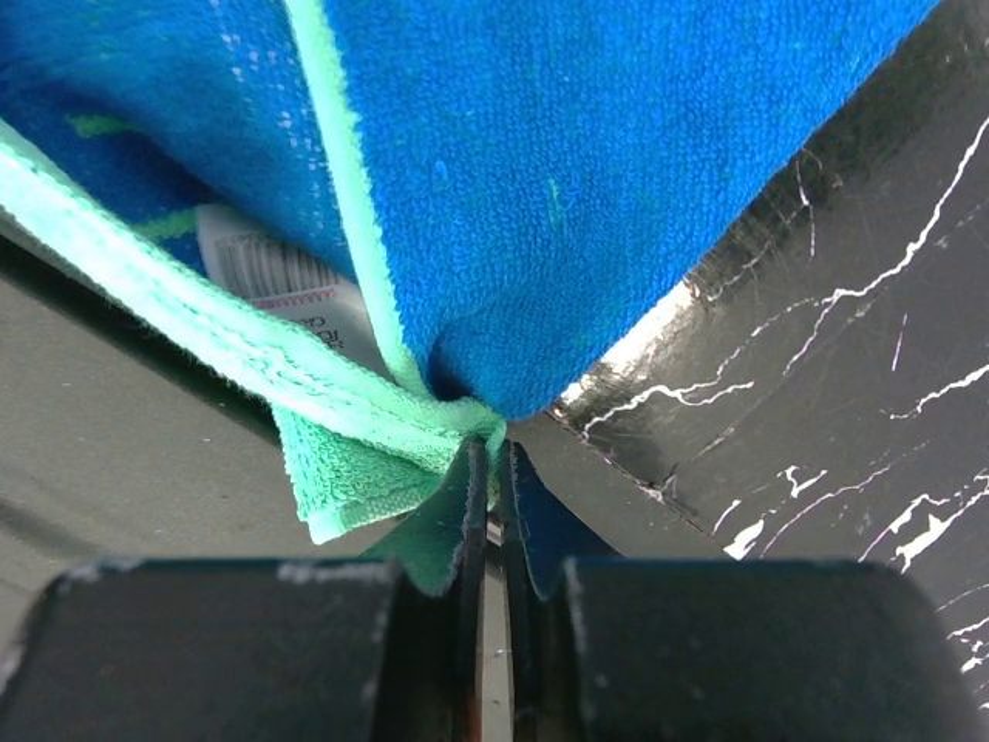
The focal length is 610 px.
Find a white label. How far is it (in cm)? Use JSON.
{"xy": [266, 271], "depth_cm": 12.2}
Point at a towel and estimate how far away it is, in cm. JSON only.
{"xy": [506, 170], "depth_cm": 11.6}
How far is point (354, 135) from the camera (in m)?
0.108
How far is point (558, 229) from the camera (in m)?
0.123
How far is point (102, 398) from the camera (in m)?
0.126
